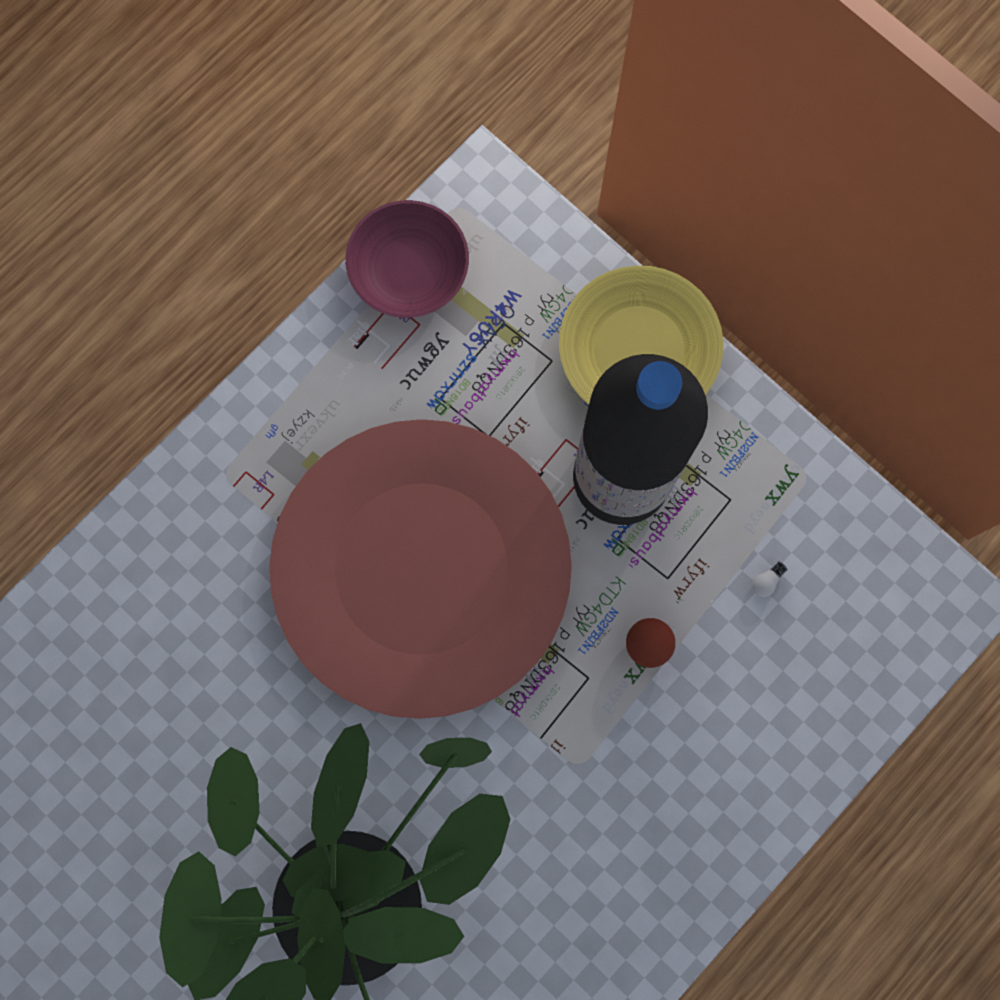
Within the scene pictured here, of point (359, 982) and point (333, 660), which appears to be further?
point (333, 660)

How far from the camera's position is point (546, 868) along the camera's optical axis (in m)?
1.23

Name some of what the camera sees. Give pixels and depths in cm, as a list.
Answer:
- bowl [407,258]: 133.0 cm
- bulb [768,580]: 125.8 cm

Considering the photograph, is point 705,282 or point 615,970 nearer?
point 615,970

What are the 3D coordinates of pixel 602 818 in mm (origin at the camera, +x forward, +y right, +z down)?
(1239, 88, 272)

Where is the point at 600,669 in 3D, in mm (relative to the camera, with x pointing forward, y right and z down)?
(1263, 88, 148)

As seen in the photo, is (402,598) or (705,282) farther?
(705,282)

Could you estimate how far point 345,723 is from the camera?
1.25 meters

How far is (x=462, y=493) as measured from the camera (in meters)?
1.29

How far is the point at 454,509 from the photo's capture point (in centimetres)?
128.6

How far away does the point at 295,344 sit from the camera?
1.32 m

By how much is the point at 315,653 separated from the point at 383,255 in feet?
1.21

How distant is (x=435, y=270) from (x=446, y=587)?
29.3cm

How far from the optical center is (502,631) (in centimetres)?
126.0

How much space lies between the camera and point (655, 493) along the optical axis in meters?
1.16

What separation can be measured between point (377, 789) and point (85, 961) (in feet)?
0.92

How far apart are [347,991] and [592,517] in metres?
0.45

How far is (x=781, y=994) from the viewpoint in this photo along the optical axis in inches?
72.49
